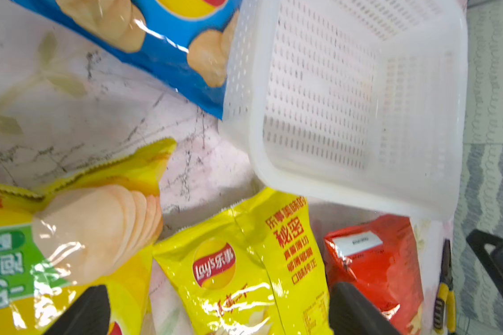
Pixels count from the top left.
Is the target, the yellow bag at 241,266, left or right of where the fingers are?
right
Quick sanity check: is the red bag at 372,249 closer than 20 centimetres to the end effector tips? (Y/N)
N
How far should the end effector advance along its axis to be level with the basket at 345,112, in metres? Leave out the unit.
0.326
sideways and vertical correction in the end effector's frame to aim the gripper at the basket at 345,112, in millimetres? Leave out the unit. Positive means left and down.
[-177, 79]
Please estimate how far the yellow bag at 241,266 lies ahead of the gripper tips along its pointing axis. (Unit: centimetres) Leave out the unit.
12.2
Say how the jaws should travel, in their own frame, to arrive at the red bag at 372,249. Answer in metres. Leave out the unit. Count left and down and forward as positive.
[-0.178, 0.184, 0.192]
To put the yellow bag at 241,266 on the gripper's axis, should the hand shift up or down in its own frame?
down
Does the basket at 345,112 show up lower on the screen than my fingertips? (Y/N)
N
